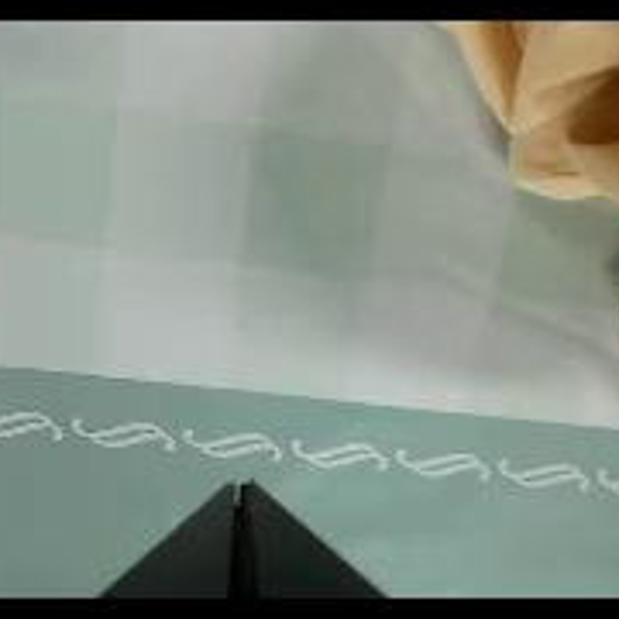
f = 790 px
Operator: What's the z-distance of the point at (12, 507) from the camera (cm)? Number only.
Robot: 25.6
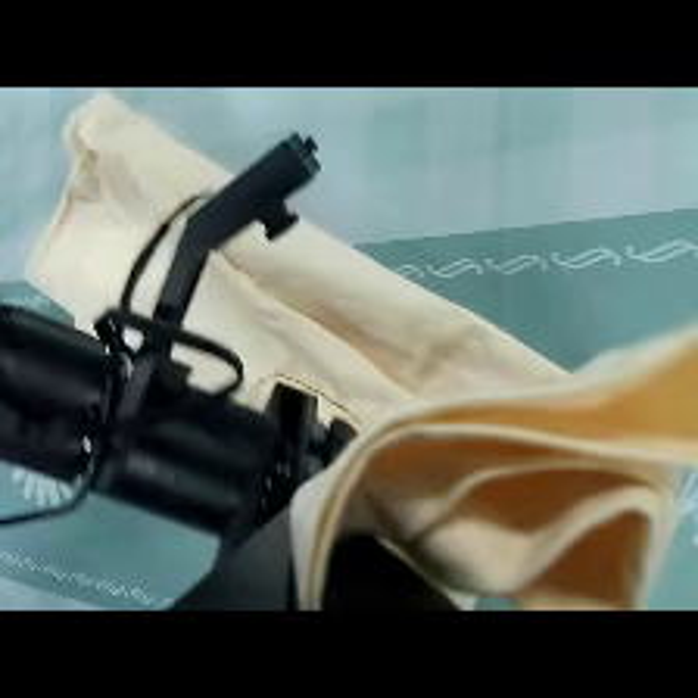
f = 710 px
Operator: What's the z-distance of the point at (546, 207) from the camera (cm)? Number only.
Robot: 36.0
